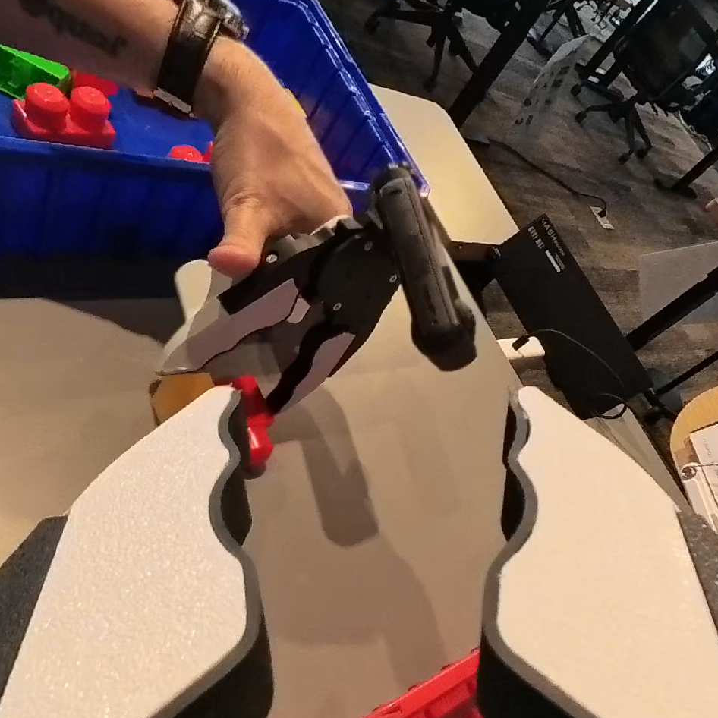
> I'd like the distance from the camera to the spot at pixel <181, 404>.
40.0 cm
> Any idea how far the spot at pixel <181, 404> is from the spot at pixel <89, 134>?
24.5 cm
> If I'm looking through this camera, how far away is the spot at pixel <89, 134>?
50.8 cm
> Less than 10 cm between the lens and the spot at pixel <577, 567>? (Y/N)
Y
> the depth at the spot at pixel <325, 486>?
44.9 cm
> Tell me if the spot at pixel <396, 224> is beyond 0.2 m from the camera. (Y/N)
Y
